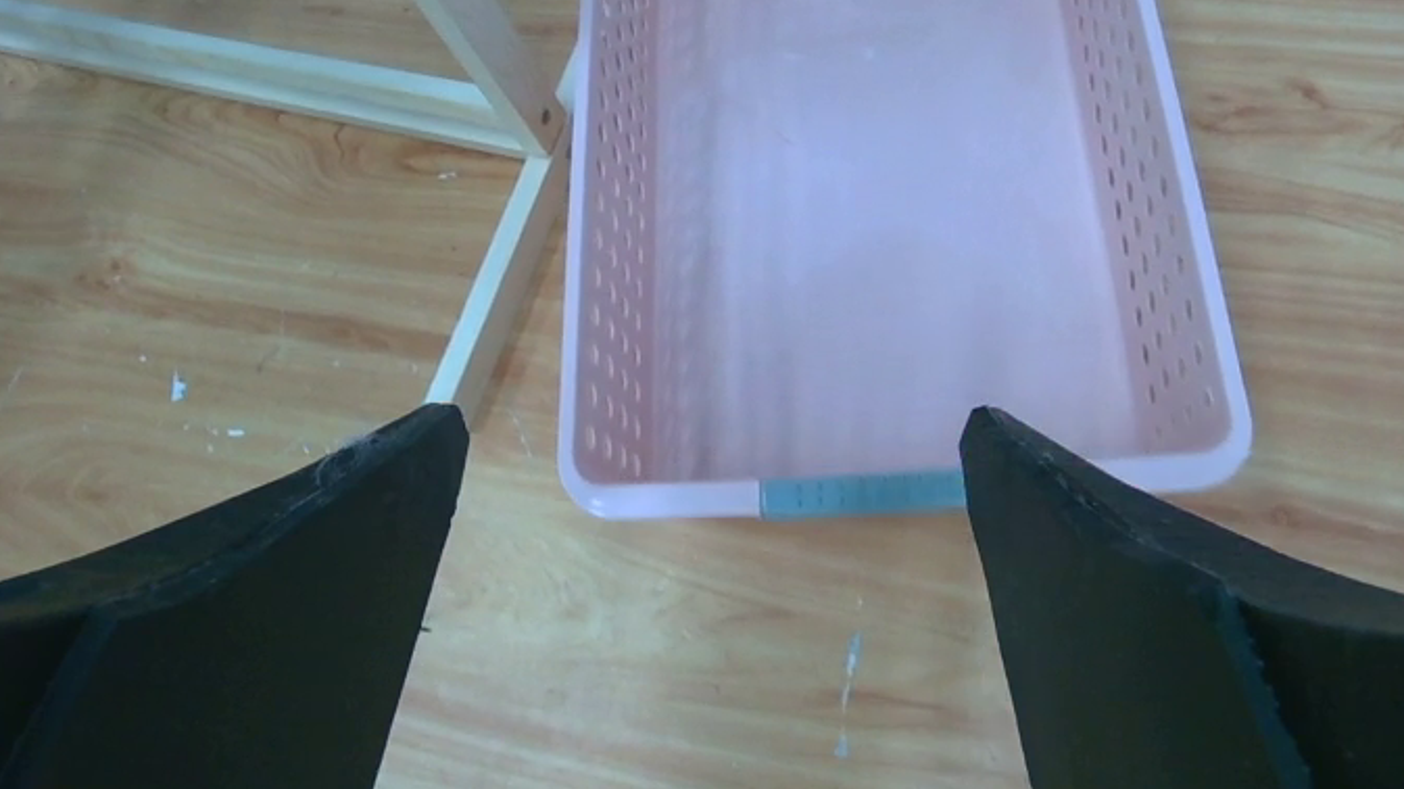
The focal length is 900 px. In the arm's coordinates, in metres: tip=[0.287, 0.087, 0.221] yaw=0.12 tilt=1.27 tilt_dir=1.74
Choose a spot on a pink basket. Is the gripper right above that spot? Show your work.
Pink basket: at (893, 232)
Going straight down, the gripper lands at: (823, 575)
Gap right in the picture ≈ 0.035 m
Gap up in the picture ≈ 0.141 m
Picture right, in the arm's axes = (cos(yaw), sin(yaw)) = (cos(0.12), sin(0.12)) = (0.993, 0.120)
Picture up, in the arm's axes = (-sin(yaw), cos(yaw)) = (-0.120, 0.993)
Move = gap right × picture right + gap up × picture up = 0.035 × (0.993, 0.120) + 0.141 × (-0.120, 0.993) = (0.018, 0.144) m
New position = tip + move = (0.287, 0.087) + (0.018, 0.144) = (0.305, 0.231) m
Distance to move = √(0.018² + 0.144²) = 0.145 m
Lined up (within 0.02 m)? 0.145 ≥ 0.02, so no
